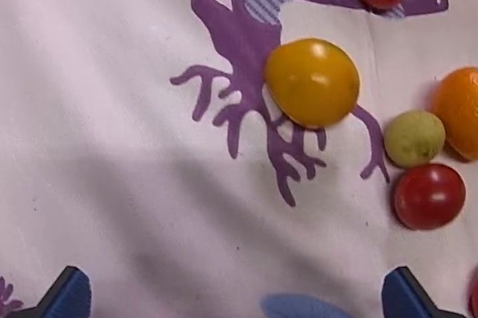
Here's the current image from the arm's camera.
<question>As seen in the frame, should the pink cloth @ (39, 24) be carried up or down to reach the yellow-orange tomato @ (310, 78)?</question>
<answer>Down</answer>
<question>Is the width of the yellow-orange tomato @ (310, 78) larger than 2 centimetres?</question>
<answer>Yep</answer>
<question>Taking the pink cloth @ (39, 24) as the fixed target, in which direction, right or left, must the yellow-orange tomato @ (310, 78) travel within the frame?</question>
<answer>Left</answer>
